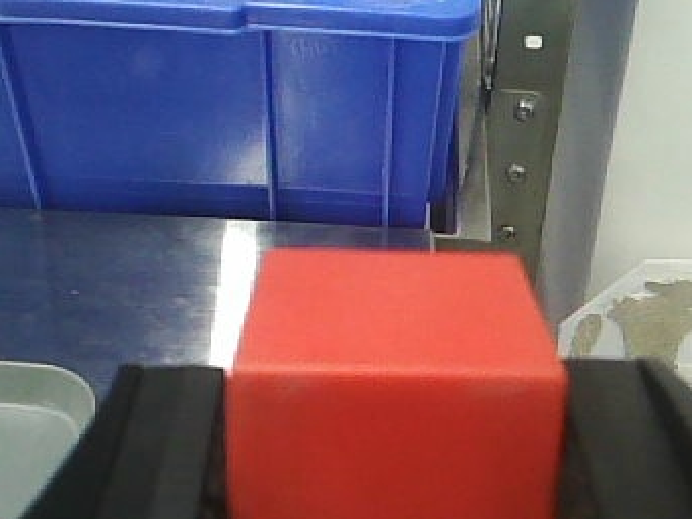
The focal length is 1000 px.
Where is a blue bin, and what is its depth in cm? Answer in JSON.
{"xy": [258, 69], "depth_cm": 48.5}
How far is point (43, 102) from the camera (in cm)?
50.8
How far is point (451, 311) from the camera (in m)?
0.114
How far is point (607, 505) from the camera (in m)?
0.094
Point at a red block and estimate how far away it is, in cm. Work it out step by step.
Location: (394, 390)
Edges: (227, 449), (556, 456)
Size in pixels = √((556 − 227)² + (456 − 449)²) = 329 px
Actual size ≈ 3.3 cm
Depth = focal length × actual size ÷ size in pixels = 1000 × 3.3 ÷ 329 = 10.0 cm
